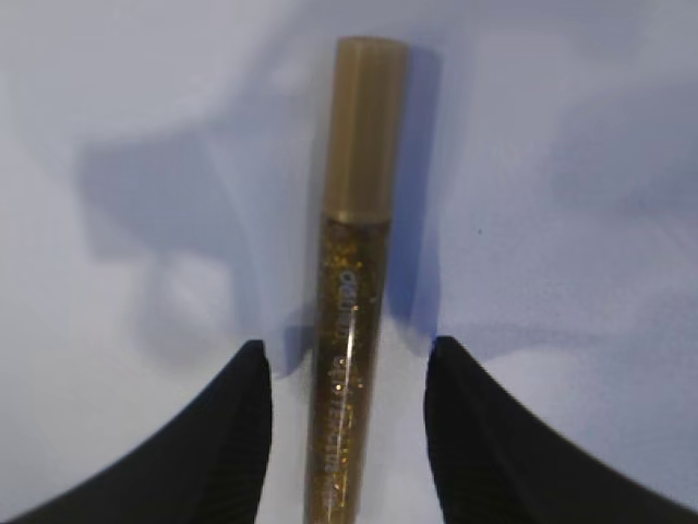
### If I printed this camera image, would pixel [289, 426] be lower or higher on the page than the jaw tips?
lower

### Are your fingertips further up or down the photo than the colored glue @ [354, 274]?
down

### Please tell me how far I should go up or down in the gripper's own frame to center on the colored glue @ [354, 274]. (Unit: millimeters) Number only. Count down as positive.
-23

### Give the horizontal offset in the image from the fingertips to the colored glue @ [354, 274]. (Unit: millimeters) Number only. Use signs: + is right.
2

